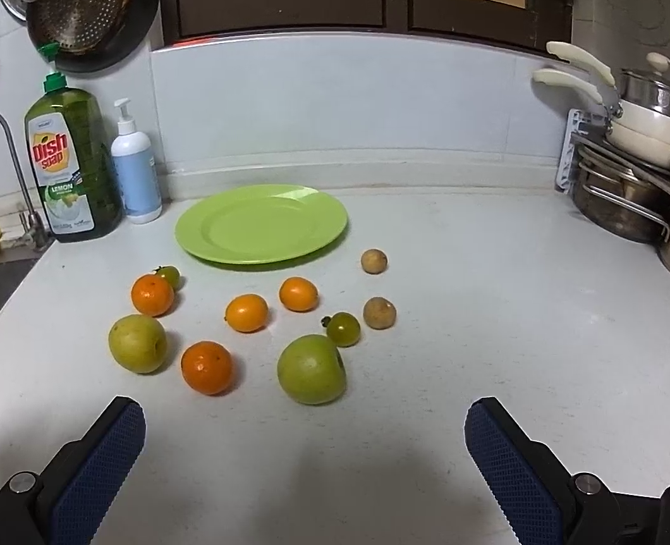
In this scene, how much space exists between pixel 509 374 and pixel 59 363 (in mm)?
409

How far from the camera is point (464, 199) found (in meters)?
0.61

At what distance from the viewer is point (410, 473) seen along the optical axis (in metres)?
0.23

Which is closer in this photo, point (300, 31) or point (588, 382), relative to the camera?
point (588, 382)

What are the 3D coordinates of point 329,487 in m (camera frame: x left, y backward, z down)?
(0.001, -0.223, 0.137)

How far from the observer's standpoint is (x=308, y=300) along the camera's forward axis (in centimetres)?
35.7

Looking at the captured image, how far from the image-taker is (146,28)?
1.443 feet

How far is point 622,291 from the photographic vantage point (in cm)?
40.7

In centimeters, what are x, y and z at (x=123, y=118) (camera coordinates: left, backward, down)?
(28.9, -45.5, -21.7)

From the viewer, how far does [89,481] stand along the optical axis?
0.220 feet

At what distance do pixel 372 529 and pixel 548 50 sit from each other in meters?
0.69

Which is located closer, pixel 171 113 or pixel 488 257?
pixel 488 257

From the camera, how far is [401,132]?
1.988ft

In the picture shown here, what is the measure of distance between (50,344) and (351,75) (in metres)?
0.54

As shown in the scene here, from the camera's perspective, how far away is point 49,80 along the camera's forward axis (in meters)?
0.38

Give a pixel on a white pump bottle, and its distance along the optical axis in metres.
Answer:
(136, 171), 0.484 metres

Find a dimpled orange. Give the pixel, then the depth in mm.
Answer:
[207,367], 265 mm

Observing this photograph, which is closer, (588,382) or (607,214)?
(588,382)

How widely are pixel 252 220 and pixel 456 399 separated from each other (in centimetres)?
35.3
